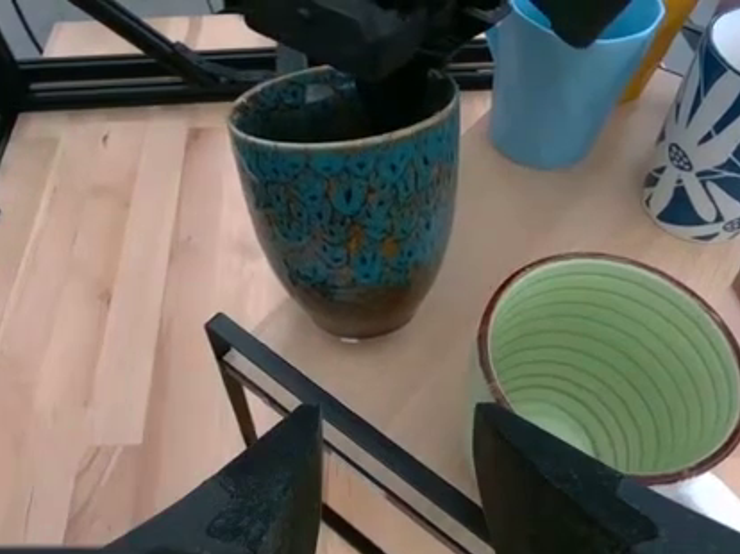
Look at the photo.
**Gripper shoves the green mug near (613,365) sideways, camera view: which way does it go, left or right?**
right

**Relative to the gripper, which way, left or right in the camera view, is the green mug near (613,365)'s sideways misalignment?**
right

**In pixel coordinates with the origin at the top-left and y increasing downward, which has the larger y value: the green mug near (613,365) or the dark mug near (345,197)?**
the green mug

